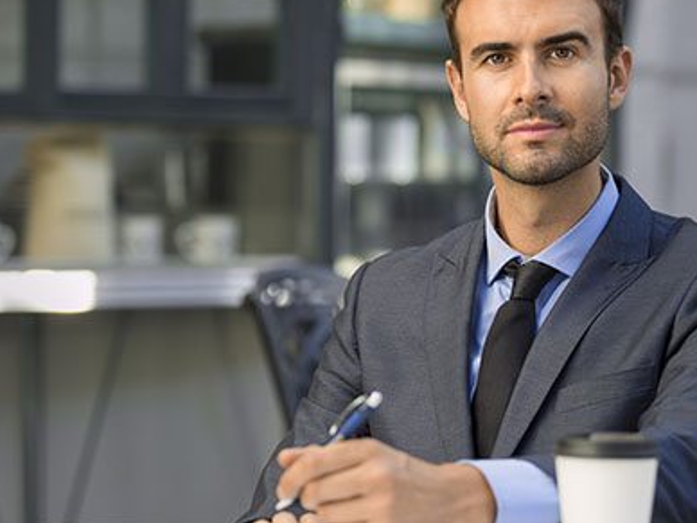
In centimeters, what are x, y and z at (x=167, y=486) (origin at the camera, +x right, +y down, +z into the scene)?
(-52, 64, 613)

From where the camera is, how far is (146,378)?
6079mm

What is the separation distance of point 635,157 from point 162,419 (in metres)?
1.98

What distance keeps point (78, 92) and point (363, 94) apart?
961mm

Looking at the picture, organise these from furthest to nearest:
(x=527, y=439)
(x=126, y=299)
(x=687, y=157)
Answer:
1. (x=687, y=157)
2. (x=126, y=299)
3. (x=527, y=439)

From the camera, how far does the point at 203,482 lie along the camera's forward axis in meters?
6.17

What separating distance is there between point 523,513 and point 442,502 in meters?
0.09

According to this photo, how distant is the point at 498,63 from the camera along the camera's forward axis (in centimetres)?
248

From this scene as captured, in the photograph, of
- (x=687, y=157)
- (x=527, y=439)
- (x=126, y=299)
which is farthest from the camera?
(x=687, y=157)

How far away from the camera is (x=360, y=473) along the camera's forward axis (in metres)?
1.96

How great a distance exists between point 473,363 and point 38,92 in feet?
11.5

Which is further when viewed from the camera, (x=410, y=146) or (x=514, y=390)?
(x=410, y=146)

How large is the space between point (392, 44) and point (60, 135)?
114 centimetres

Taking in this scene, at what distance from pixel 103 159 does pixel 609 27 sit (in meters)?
3.62

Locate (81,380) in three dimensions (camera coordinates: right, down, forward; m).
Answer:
(-0.75, 0.33, 5.98)

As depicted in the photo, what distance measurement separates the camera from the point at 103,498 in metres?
6.05

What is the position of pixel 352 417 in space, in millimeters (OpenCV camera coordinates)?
(4, 149, 2028)

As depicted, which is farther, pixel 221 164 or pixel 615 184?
pixel 221 164

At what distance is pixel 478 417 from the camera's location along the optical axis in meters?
2.49

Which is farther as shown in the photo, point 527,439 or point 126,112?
point 126,112

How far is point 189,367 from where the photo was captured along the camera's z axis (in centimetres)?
611

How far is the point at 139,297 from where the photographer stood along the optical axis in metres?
5.75

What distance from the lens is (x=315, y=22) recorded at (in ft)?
20.3
